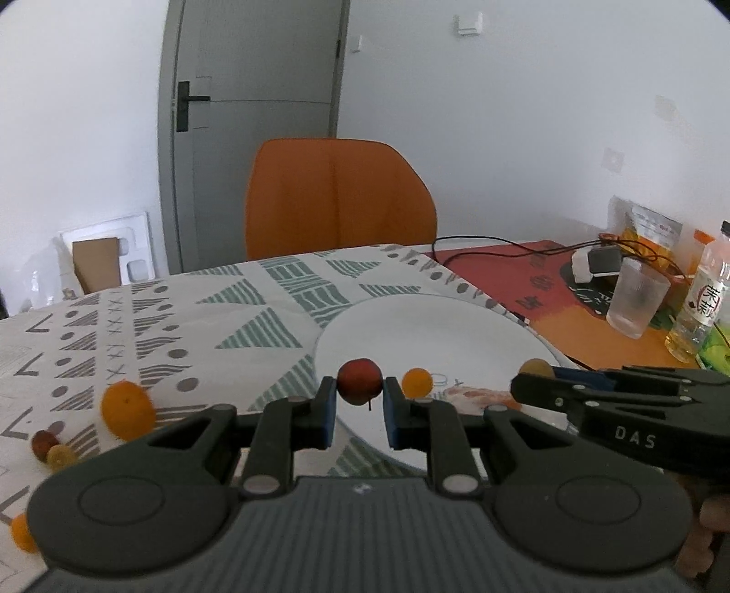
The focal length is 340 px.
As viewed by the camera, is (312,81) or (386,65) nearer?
(386,65)

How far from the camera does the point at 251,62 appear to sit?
3.951 feet

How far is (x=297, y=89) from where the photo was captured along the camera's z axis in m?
1.385

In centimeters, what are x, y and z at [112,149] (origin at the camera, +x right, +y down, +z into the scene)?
(-108.7, -68.0, 106.8)

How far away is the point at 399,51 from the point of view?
1088 mm

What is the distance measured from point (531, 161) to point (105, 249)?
1.691 m

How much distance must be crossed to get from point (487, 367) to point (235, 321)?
0.249 meters

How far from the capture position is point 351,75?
138.9 centimetres

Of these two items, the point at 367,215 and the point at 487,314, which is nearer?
the point at 487,314

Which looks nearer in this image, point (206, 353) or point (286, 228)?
point (206, 353)

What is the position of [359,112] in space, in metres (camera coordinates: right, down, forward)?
(-0.010, -0.901, 1.408)

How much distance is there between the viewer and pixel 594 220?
680 millimetres

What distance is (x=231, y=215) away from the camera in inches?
60.19

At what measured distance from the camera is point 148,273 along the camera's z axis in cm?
139.4

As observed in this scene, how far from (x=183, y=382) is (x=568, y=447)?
0.264 meters

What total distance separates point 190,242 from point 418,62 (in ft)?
4.232

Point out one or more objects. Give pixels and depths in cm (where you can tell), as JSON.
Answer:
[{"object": "charger", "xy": [598, 265], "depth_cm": 51.2}, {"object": "orange chair", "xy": [338, 201], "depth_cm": 77.2}, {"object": "small red fruit", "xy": [359, 381], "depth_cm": 15.2}, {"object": "plastic cup", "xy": [637, 304], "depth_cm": 37.8}, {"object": "bottle", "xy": [698, 310]}, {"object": "little dark red fruit", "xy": [44, 445]}]

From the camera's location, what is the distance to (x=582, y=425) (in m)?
0.127
